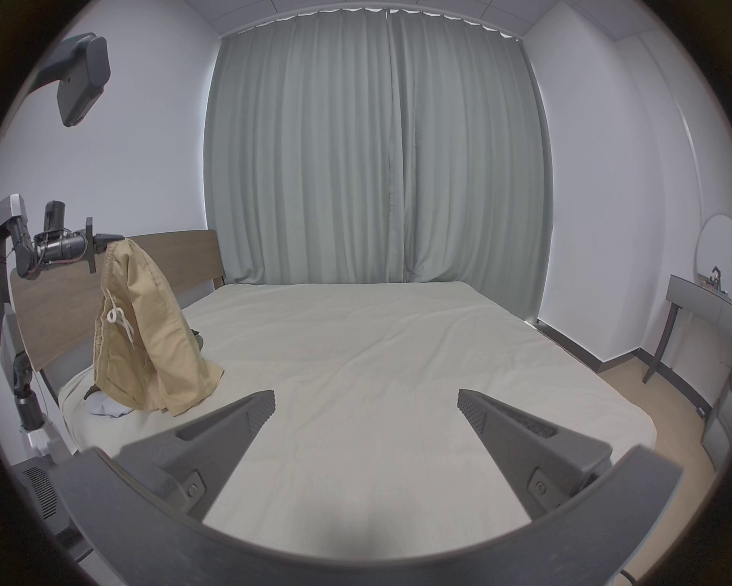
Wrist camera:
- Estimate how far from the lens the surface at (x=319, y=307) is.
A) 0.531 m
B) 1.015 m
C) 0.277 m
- B
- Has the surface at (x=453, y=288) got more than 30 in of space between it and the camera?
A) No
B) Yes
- B
